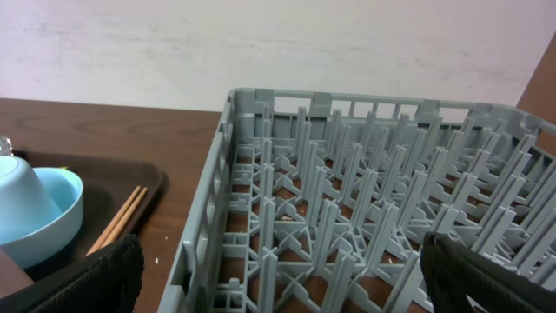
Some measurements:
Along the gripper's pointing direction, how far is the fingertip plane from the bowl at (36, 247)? Approx. 4.8 inches
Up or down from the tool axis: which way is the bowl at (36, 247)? Down
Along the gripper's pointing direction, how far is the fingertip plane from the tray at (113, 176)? Approx. 10.5 inches
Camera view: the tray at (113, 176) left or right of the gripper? Left
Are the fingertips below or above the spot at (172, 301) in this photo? Above
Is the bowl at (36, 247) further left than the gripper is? Yes
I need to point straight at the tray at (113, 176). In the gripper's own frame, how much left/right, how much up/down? 8.9 inches to the left, then 4.6 inches down
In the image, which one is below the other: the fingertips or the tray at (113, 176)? The fingertips
